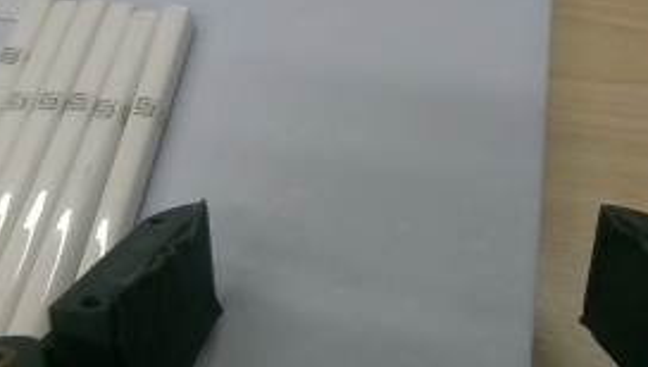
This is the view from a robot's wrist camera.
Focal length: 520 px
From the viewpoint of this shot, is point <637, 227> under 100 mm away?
Yes.
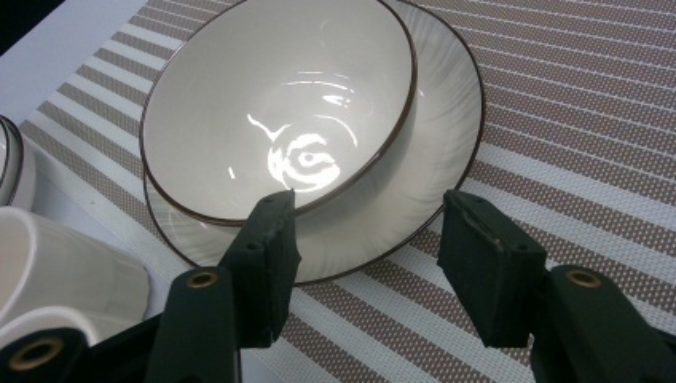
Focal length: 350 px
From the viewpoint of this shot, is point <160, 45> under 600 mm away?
Yes.
